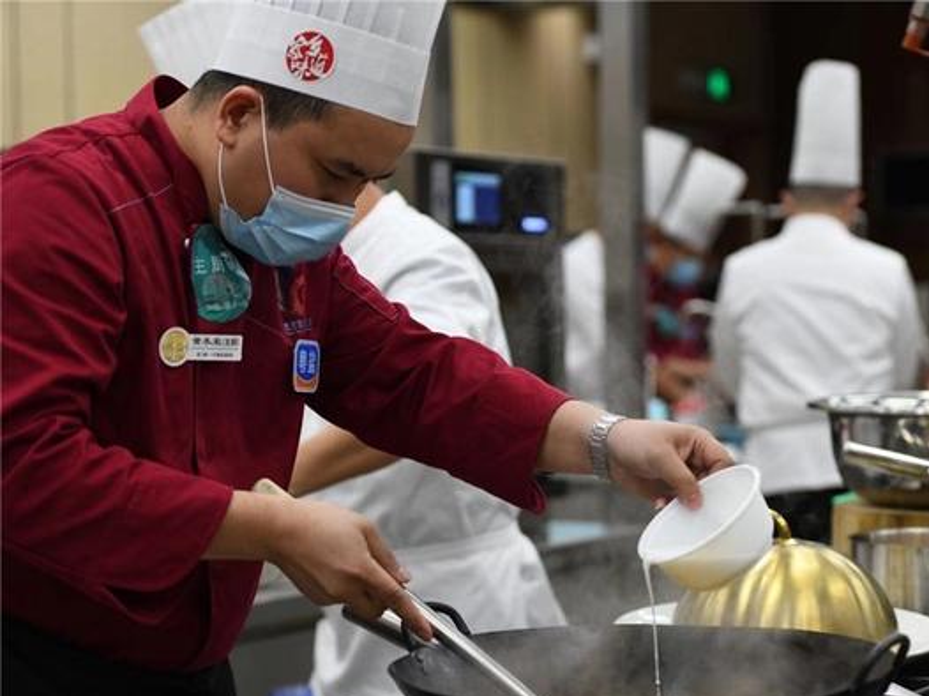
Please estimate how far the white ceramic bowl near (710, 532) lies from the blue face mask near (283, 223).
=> 0.58 m
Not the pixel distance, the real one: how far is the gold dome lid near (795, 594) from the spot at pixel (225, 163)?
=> 0.81 m
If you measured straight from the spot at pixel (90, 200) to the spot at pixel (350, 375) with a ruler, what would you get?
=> 0.49 m
